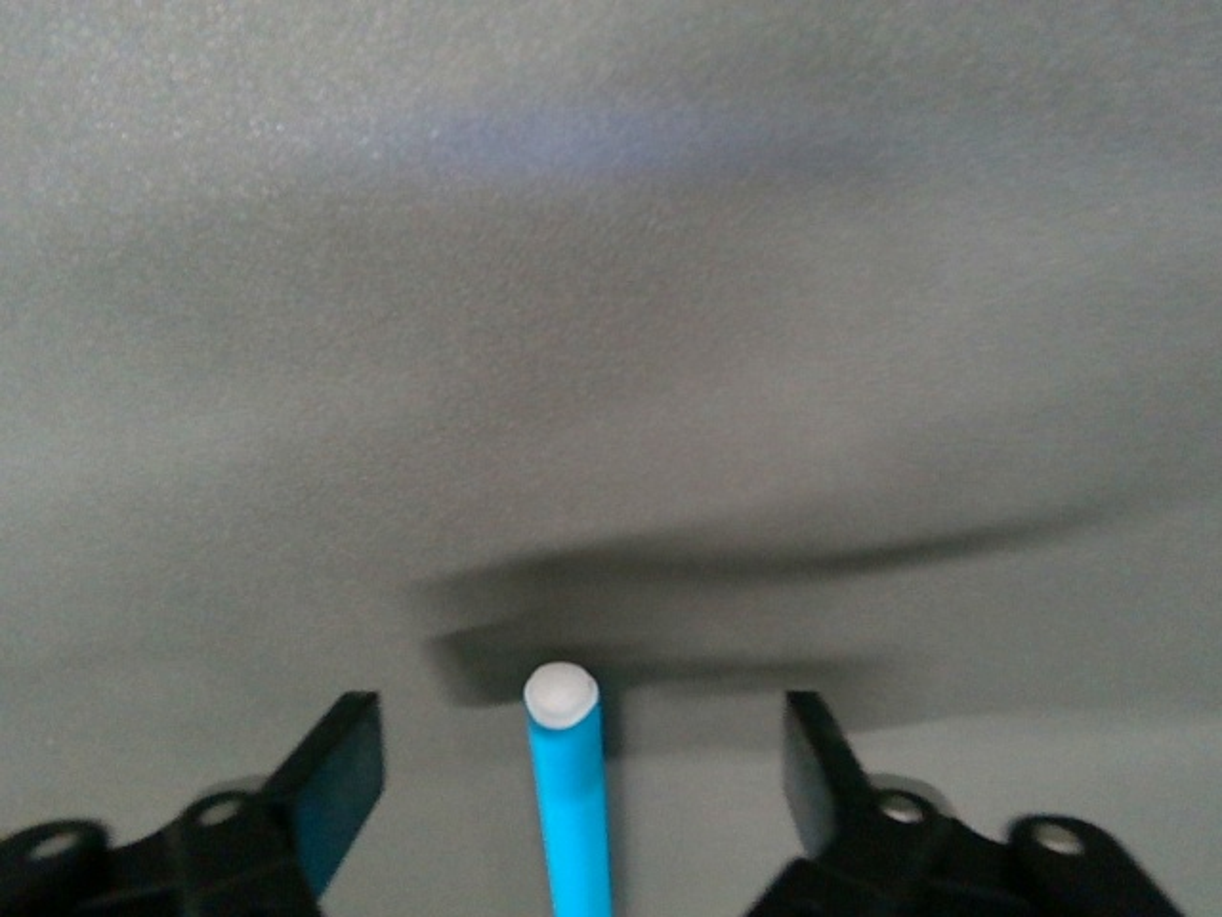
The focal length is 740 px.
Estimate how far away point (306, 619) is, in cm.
14.6
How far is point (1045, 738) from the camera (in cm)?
14.5
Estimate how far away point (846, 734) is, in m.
0.149
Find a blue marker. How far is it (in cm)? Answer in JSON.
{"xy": [562, 692], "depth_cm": 13.8}
